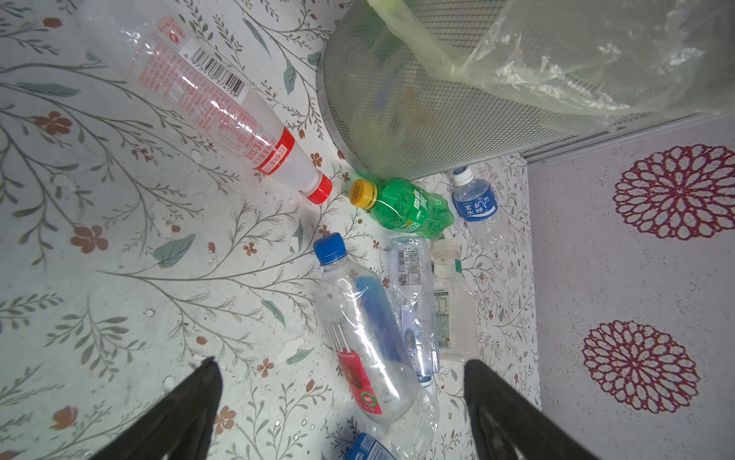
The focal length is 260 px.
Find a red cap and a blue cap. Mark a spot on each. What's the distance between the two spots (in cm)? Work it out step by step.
Red cap: pixel (317, 197), depth ~ 26.7 cm
Blue cap: pixel (330, 250), depth ~ 24.7 cm
Offset in the image plane ~ 5.2 cm
Depth offset = 26.7 - 24.7 = 2.0 cm
Straight-line distance = sqrt(offset in the image plane**2 + depth offset**2) = sqrt(5.2**2 + 2.0**2) = 5.6 cm
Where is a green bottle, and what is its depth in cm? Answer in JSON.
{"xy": [407, 209], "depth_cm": 31.0}
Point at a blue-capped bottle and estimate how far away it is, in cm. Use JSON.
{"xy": [473, 197], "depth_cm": 44.8}
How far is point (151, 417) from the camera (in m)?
0.066
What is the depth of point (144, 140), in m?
0.202
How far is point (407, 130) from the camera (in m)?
0.253
